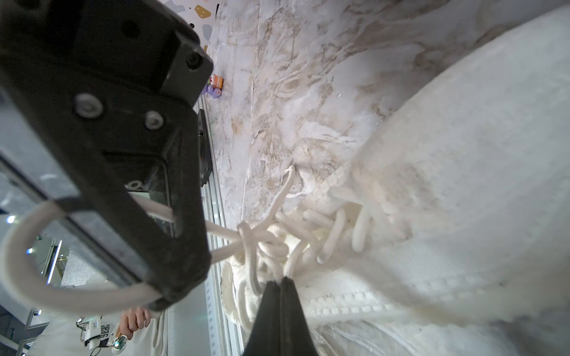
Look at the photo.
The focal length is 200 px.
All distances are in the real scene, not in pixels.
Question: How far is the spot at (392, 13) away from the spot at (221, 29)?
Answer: 44.9 centimetres

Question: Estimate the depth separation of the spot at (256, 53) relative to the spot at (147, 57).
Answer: 22.5 centimetres

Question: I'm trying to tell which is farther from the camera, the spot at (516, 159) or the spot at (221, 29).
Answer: the spot at (221, 29)

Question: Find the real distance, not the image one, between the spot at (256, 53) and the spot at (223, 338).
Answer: 41.1 centimetres

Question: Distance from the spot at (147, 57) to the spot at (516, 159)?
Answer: 13.7 centimetres

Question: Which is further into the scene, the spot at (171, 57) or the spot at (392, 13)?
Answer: the spot at (392, 13)

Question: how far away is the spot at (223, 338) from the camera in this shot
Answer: 30.5 centimetres

